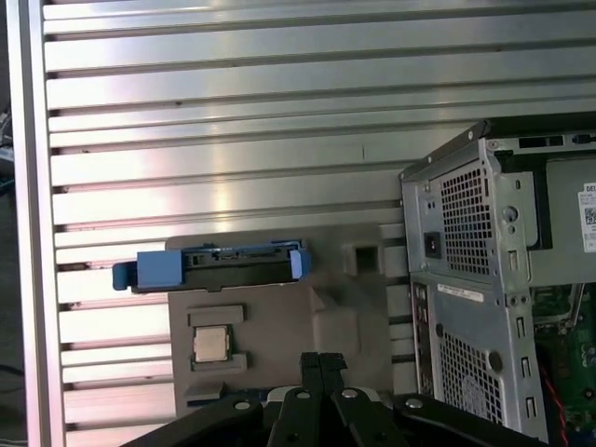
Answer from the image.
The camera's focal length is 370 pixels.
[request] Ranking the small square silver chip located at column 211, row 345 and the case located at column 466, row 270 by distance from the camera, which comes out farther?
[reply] The small square silver chip
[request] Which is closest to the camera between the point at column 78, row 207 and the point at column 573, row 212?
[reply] The point at column 573, row 212
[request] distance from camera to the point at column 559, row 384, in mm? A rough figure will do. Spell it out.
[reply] Three hundred fifty-nine millimetres
